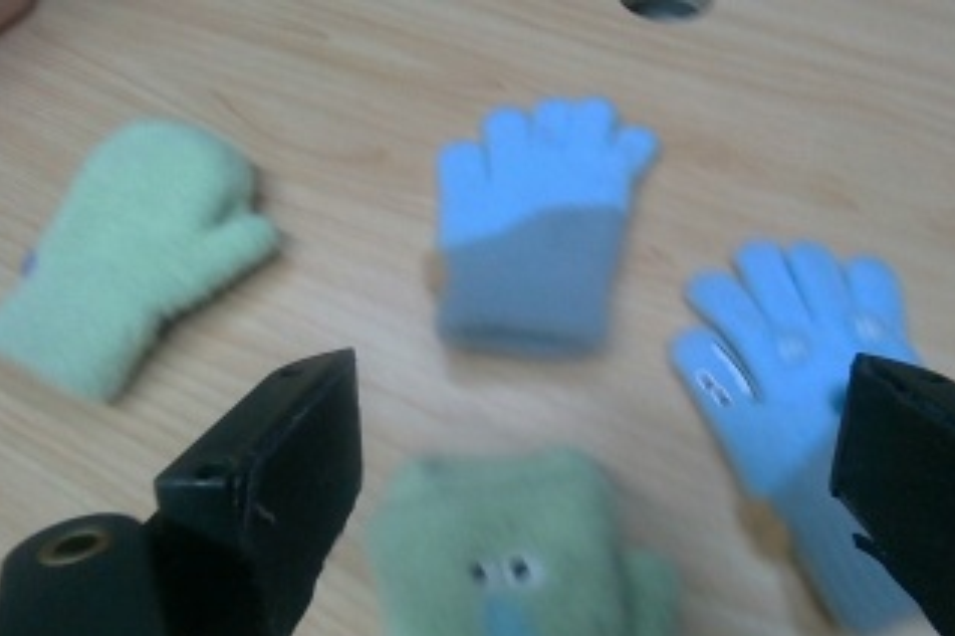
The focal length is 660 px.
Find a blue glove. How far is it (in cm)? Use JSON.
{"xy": [805, 308], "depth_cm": 22.5}
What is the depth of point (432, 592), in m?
0.165
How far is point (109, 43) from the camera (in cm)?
32.3
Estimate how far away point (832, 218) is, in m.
0.256
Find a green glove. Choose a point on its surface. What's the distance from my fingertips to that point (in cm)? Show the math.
Where the fingertips would meet: at (583, 411), depth ≈ 11.2 cm
Green glove: at (158, 233), depth ≈ 23.3 cm
Ahead = object depth - fingertip depth = 23.3 - 11.2 = 12.1 cm
Right of the fingertips ≈ -14.3 cm
Down from the fingertips ≈ -5.5 cm
Straight-line distance = sqrt(ahead^2 + right^2 + down^2) = sqrt(12.1^2 + (-14.3)^2 + (-5.5)^2) = 19.5 cm
